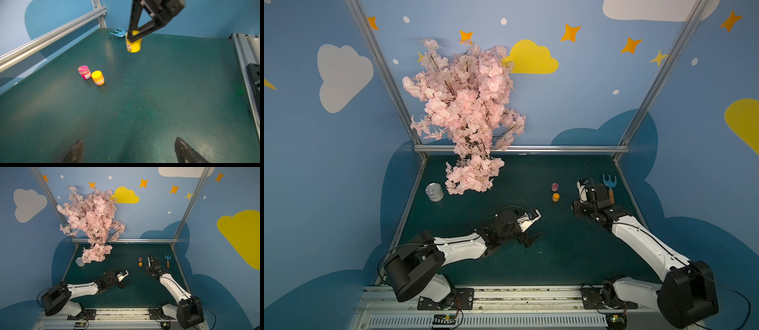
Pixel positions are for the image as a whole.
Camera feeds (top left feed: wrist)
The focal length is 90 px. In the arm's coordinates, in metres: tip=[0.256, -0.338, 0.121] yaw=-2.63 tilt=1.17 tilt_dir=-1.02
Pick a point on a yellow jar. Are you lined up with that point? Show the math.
Yellow jar: pixel (133, 46)
Spot straight below the gripper: (133, 154)
Error right in the image ~ 0.012 m
Error up in the image ~ 0.176 m
Image right, in the arm's axes = (cos(yaw), sin(yaw)) = (cos(-2.63), sin(-2.63)) = (-0.872, -0.490)
Image up, in the arm's axes = (-sin(yaw), cos(yaw)) = (0.490, -0.872)
Move = error right * image right + error up * image up = 0.012 * (-0.872, -0.490) + 0.176 * (0.490, -0.872) = (0.076, -0.159) m
New position = tip + move = (0.256, -0.338) + (0.076, -0.159) = (0.332, -0.497) m
Length of the move = sqrt(0.076**2 + (-0.159)**2) = 0.176 m
Lined up (within 0.02 m)? 0.176 >= 0.02, so no
